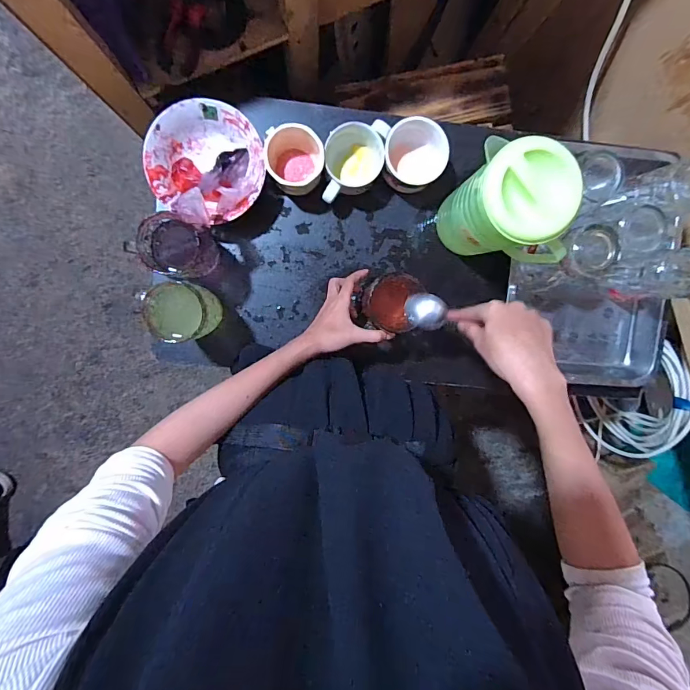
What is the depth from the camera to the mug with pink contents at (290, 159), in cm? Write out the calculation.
Edge pixels: (294, 123), (294, 196)
True size across the line of sight ~ 10.1 cm
Size in the image = 196 - 123 = 73 px
Focal length ~ 410 px
Distance from the camera = focal length * true size / size in the image = 410 * 10.1 / 73 = 56.7 cm
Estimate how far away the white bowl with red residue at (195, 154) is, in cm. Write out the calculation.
Edge pixels: (205, 98), (205, 226)
True size across the line of sight ~ 17.5 cm
Size in the image = 226 - 98 = 128 px
Distance from the camera = focal length * true size / size in the image = 410 * 17.5 / 128 = 56.1 cm
